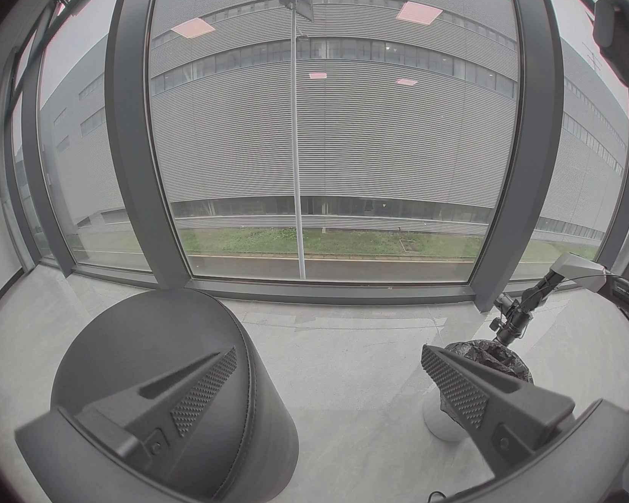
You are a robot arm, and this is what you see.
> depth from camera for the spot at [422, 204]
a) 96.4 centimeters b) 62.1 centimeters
b) 62.1 centimeters
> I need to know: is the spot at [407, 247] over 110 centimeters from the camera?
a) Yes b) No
b) No
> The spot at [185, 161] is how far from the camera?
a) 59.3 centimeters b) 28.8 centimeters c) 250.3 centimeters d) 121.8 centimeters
a) 59.3 centimeters
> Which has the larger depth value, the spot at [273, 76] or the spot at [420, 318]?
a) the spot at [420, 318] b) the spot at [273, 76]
a) the spot at [420, 318]
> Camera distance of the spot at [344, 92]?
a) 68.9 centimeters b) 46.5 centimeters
b) 46.5 centimeters
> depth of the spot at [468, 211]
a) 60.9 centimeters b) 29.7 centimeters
a) 60.9 centimeters
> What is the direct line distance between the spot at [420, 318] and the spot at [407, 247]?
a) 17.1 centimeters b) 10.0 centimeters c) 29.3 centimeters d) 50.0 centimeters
c) 29.3 centimeters
